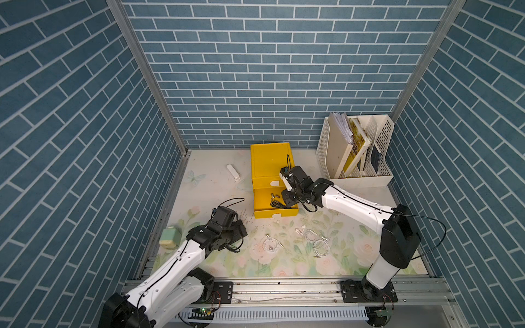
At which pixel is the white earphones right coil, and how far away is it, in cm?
(321, 247), 85.6 cm
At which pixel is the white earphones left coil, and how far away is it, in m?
(270, 244), 0.869 m
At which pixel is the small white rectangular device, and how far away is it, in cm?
(234, 173), 108.4 cm
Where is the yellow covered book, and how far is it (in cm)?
(361, 143), 91.7 cm
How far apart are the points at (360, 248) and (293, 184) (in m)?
0.463
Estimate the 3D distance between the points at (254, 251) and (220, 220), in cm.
30.4
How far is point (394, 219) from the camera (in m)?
0.508
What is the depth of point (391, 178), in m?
1.021
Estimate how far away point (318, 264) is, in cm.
82.4
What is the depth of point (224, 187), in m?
1.058
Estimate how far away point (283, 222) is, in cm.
93.9
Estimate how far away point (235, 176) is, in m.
1.068
